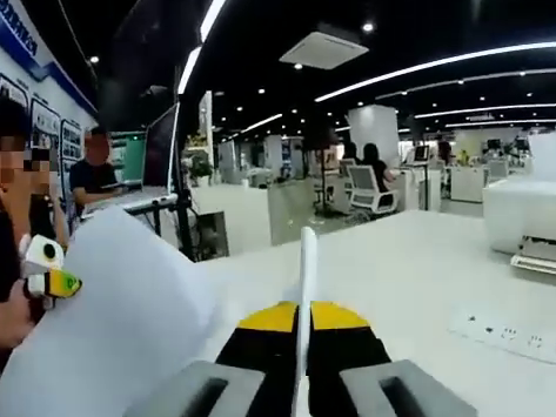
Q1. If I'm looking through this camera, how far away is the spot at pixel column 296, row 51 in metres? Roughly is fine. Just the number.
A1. 2.79

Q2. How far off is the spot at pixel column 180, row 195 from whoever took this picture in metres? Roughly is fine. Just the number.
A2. 0.72

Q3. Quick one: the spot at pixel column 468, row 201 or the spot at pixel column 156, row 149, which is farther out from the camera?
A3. spot at pixel column 468, row 201

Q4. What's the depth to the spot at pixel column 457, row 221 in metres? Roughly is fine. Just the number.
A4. 0.65

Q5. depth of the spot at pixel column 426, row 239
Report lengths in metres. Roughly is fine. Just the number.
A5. 0.55

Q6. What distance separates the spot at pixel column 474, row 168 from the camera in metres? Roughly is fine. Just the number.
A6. 3.99

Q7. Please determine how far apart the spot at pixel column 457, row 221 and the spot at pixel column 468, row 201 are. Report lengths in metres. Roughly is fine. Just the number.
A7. 5.07

